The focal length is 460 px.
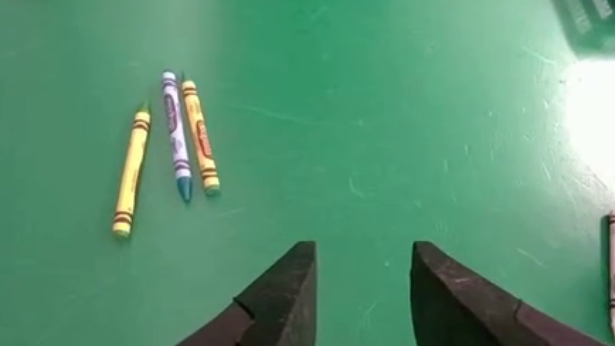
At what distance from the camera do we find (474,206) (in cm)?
29.3

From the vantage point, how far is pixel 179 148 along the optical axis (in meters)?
0.275

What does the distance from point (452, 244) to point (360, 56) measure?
15.4 cm

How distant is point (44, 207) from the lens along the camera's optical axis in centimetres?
25.1

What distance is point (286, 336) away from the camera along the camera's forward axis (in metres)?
0.063

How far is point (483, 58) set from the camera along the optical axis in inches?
14.29

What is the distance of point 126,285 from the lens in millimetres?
238

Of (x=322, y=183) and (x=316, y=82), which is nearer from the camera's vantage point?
(x=322, y=183)

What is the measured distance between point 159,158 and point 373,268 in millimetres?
141

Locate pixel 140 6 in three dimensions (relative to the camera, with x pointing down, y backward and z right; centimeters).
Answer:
(-11.7, -33.3, -11.7)

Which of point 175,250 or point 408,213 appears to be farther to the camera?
point 408,213

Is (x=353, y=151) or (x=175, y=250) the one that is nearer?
(x=175, y=250)

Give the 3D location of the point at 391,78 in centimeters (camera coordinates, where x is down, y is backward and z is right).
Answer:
(-6.9, -33.7, 6.2)

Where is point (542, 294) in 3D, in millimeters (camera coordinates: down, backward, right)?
(73, -268, 142)

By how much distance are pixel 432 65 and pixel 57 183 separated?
10.44 inches

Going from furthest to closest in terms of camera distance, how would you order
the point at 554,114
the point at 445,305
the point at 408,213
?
the point at 554,114, the point at 408,213, the point at 445,305

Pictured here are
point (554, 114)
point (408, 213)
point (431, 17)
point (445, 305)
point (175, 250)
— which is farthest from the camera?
point (431, 17)

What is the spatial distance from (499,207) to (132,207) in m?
0.224

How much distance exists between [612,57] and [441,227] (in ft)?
0.831

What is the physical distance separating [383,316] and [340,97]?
5.94 inches

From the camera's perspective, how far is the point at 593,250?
290 millimetres

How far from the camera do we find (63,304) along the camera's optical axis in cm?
22.9

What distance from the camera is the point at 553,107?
1.145 feet
